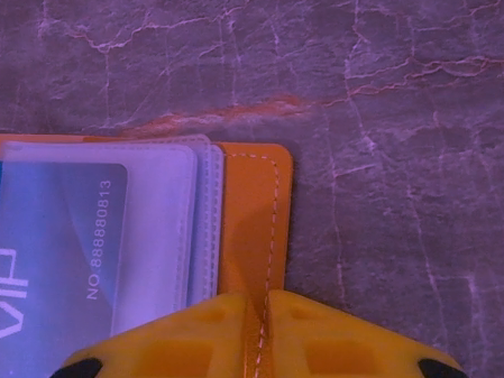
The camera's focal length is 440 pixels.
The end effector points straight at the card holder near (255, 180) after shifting 0.001 m to the left and 0.021 m up.
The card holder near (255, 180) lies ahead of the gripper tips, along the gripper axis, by 0.020 m.
